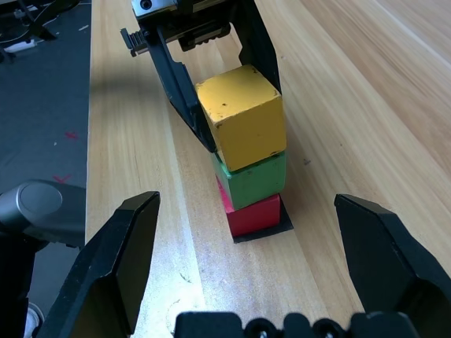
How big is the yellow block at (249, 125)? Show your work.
Physical span ~ 5.8 cm
Edge pixels: (230, 71), (262, 159)
Span in the image = sqrt((262 - 230)**2 + (159 - 71)**2) = 94 px
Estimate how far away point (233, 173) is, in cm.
19.4
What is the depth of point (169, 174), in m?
0.300
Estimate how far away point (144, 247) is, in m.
0.107
